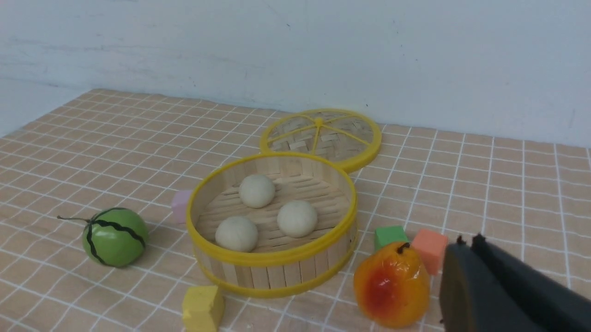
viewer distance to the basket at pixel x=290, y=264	46.0 cm
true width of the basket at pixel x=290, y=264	20.7 cm
